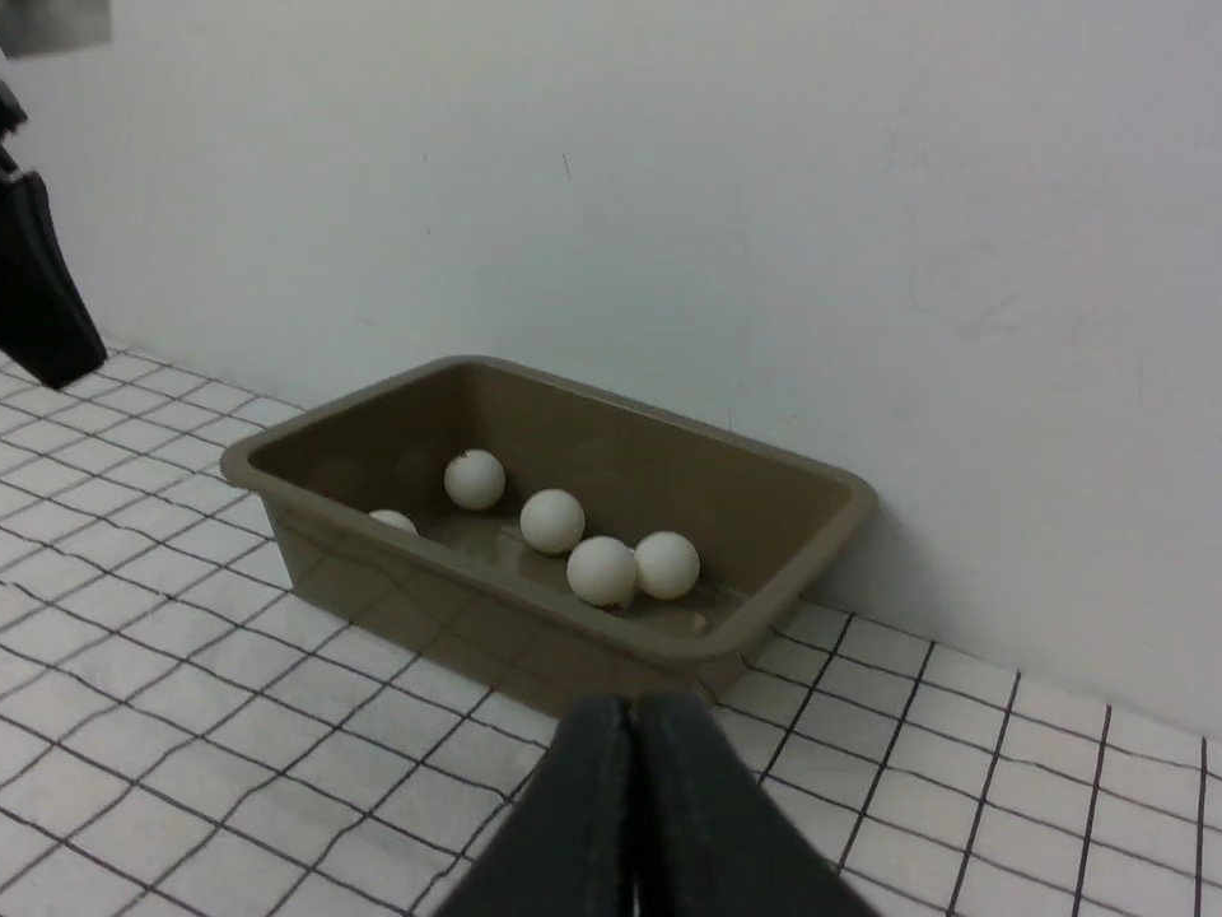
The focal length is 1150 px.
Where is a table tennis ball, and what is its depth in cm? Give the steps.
Position in the image: (666, 555)
Opposite edges: (663, 531), (673, 599)
Span in pixels = √((673 − 663)² + (599 − 531)²) = 69 px
True span ≈ 4.0 cm
Depth = focal length × true span / span in pixels = 1150 × 4.0 / 69 = 66.7 cm
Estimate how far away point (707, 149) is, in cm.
63.7
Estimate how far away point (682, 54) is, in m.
0.625
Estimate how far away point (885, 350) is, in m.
0.625
